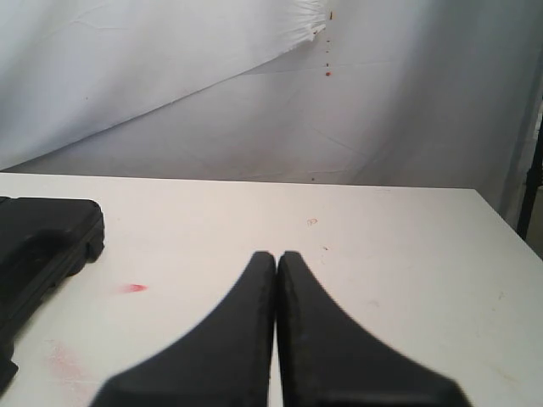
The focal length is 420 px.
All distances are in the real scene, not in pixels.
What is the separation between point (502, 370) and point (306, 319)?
369 mm

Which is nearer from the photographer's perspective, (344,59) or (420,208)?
(420,208)

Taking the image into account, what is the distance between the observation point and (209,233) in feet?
1.843

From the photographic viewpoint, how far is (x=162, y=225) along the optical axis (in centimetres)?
57.8

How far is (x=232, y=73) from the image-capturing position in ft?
3.058

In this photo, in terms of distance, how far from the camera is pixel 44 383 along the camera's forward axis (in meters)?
0.344

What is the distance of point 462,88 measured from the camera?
934mm

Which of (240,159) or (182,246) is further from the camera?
(240,159)

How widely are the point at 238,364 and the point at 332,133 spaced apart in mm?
945

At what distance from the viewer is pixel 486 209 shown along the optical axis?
0.637 metres

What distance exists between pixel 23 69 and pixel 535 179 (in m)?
1.165

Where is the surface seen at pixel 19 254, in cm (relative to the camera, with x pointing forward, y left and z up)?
(42.3, 25.1, -6.8)

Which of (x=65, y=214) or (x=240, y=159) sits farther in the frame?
(x=240, y=159)

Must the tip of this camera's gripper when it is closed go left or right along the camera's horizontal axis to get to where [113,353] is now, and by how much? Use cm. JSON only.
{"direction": "left", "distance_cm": 14.1}

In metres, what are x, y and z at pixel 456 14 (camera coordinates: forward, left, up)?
(0.877, -0.385, 0.358)

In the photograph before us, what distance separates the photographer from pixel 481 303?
0.444 meters

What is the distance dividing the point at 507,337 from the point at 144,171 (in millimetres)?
846

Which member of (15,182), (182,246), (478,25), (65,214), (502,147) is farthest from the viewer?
(502,147)

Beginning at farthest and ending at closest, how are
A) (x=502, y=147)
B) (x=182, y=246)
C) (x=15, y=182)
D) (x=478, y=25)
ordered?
(x=502, y=147) > (x=478, y=25) > (x=15, y=182) > (x=182, y=246)

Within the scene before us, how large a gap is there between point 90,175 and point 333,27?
0.674m

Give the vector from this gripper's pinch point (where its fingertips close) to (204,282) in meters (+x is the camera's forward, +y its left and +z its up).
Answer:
(0.346, 0.076, -0.073)

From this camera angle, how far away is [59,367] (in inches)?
14.14

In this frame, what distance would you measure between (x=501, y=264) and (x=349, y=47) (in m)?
0.572

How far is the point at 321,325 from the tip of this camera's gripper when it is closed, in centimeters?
4.5

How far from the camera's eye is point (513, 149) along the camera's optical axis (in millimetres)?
985

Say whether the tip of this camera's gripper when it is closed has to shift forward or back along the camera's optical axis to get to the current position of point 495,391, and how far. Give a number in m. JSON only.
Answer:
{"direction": "forward", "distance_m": 0.224}

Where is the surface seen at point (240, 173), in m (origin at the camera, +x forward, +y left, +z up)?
(1.025, 0.074, 0.033)
